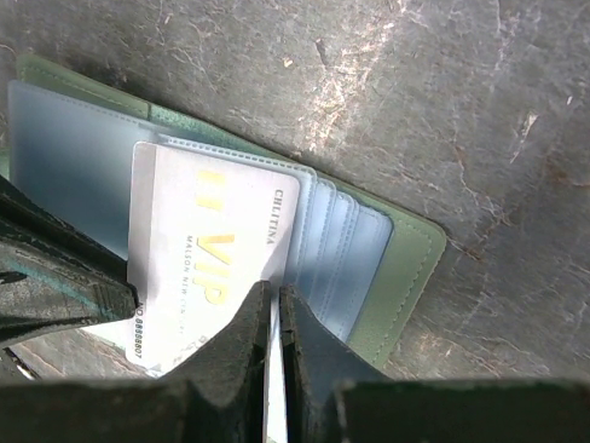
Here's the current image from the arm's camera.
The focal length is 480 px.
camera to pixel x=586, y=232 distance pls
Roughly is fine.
It's about 116 mm away.
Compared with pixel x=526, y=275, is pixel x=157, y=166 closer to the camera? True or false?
False.
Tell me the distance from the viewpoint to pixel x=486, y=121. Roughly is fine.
119 mm or so.
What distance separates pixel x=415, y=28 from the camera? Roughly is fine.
Pixel x=415, y=28 sits about 120 mm away.
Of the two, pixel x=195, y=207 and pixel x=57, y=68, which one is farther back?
Pixel x=57, y=68 lies farther out.
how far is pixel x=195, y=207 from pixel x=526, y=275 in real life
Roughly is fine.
Just about 97 mm.
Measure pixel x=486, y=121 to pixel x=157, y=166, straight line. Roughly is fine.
Approximately 96 mm.
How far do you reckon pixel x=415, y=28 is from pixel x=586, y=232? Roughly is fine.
That's roughly 65 mm.
